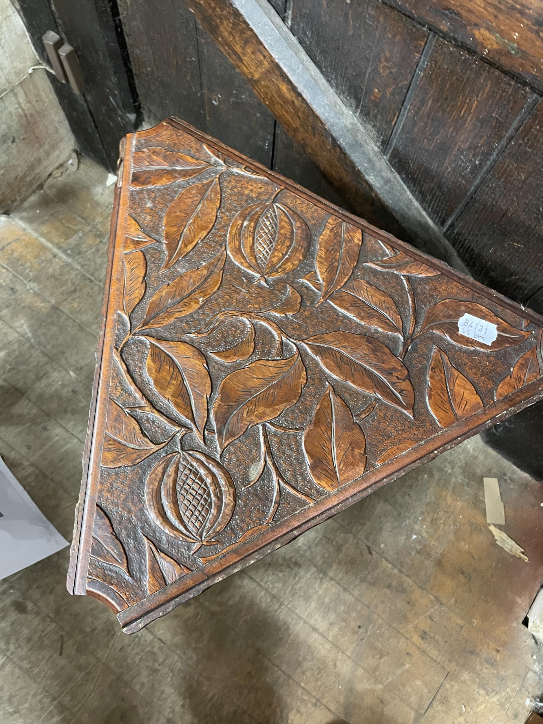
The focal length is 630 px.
In the comparison of the carved veined leaf @ column 365, row 366 and the cardboard scrap @ column 494, row 502, the larger is the carved veined leaf.
The longest side of the carved stem @ column 410, row 317 is approximately sixty-six millimetres.
The width across the carved veined leaf @ column 365, row 366 works out to forty millimetres.
The real-world width of the carved pomegranate @ column 190, row 496 is close to sixty-four millimetres.
